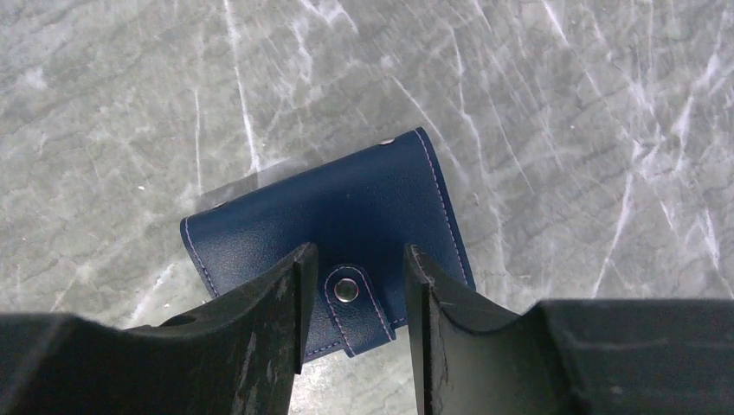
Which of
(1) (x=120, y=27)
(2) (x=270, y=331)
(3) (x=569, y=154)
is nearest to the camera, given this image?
(2) (x=270, y=331)

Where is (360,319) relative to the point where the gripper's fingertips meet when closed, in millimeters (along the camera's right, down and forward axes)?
(0, 30, 11)

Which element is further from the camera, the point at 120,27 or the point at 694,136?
the point at 694,136

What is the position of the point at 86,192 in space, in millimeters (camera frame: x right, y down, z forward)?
(-118, -5, 153)

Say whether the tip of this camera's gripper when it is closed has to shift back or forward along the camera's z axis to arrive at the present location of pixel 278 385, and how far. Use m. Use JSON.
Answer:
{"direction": "back", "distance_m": 0.057}

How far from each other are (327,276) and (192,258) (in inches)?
2.16

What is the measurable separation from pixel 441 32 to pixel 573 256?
4.79 inches

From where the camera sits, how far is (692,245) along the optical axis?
188mm

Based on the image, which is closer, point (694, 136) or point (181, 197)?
point (181, 197)

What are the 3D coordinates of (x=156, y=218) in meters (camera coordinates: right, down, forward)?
(-0.092, 0.005, 0.157)

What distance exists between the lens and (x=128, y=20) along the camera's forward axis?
0.147 m

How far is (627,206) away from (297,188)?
0.158 meters

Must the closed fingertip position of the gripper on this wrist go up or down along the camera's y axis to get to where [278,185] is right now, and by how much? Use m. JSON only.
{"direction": "up", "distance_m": 0.027}

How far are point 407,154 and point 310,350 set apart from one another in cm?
9.4

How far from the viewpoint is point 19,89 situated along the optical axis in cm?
14.6

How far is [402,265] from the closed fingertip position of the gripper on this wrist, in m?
0.022

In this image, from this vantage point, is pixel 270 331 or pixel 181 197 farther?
pixel 181 197

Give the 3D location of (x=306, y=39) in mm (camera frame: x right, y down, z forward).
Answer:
(-28, -69, 156)

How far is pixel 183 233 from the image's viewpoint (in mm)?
151

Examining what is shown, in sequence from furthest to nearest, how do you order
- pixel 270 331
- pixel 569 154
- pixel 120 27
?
pixel 569 154
pixel 120 27
pixel 270 331

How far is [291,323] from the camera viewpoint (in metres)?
0.111

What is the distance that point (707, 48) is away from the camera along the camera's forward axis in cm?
17.6

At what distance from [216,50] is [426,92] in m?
0.089

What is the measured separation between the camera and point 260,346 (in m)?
0.083

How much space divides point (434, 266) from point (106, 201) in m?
0.137

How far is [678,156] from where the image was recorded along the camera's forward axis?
181 millimetres

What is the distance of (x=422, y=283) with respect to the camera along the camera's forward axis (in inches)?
3.96
